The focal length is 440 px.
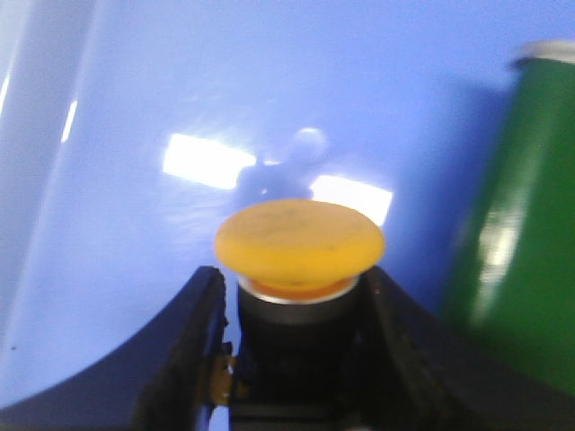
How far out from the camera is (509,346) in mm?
136

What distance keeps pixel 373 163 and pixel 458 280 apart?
0.224 ft

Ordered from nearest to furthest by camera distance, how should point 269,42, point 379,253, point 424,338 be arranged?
1. point 424,338
2. point 379,253
3. point 269,42

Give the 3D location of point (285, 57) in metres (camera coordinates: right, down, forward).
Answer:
(-0.001, -0.061, 0.194)

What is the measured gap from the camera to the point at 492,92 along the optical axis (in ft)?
0.617

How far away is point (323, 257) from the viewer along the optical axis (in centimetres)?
9.7

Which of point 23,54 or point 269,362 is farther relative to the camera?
point 23,54

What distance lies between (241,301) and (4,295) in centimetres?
14.8

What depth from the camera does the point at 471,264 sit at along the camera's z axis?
141 millimetres

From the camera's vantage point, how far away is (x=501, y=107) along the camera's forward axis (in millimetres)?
189

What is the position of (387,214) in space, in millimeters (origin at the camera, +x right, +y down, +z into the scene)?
(44, 8, 196)

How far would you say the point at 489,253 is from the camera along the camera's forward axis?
138 mm

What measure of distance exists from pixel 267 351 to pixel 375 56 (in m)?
0.139

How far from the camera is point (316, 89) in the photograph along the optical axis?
195mm

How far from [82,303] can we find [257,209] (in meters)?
0.125

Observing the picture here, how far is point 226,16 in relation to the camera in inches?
7.60

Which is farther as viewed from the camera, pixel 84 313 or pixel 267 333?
pixel 84 313

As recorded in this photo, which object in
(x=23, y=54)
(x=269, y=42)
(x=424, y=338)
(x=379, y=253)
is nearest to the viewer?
(x=424, y=338)

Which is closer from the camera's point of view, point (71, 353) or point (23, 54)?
point (23, 54)

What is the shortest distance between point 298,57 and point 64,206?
0.123 m

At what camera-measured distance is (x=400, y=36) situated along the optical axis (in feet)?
0.626

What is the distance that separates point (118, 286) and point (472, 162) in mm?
167

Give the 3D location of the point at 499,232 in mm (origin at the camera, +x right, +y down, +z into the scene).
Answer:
(65, 11, 137)
